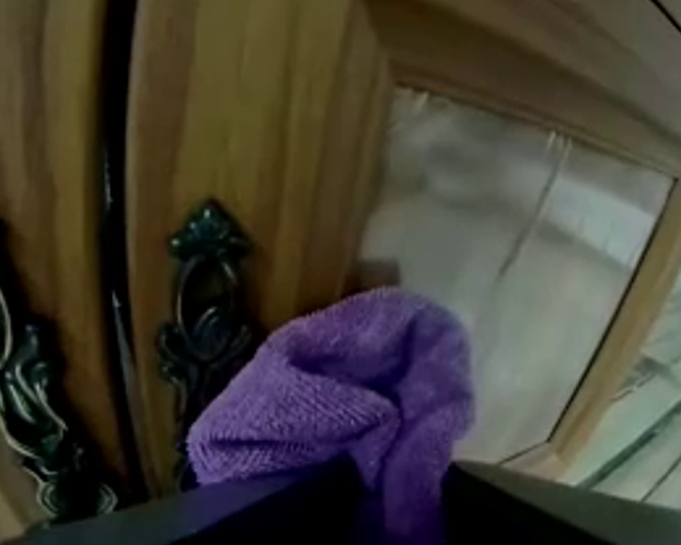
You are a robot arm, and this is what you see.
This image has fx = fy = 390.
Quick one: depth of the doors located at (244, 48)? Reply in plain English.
Depth: 59 millimeters.
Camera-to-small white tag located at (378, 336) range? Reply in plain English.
I can't tell, because I don't see any small white tag.
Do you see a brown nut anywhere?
no
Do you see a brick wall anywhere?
no
